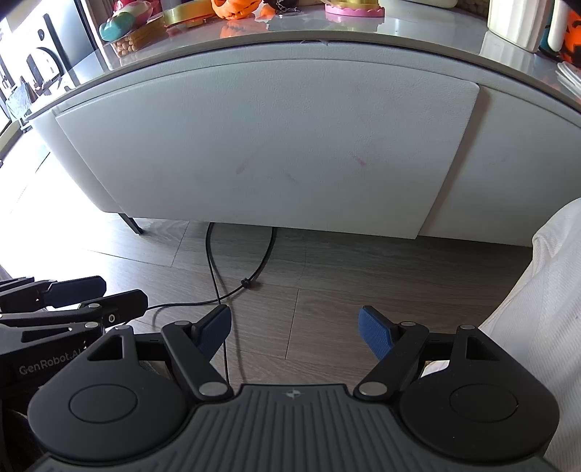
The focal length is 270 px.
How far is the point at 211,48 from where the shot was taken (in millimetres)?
149

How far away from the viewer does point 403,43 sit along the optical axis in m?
0.126

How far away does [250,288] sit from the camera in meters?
0.463

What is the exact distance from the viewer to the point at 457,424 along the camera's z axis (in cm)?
3.6

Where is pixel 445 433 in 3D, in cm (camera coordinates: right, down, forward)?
(2.7, 3.4, 3.5)

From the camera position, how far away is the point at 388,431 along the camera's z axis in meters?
0.040

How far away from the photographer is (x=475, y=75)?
5.08 inches

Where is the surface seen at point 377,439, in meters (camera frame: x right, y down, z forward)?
(0.014, 0.035, 0.038)

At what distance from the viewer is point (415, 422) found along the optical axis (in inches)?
1.57

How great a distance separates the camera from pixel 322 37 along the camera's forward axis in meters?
0.136

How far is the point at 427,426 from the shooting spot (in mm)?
38

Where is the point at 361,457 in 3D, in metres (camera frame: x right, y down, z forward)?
(0.011, 0.035, 0.034)
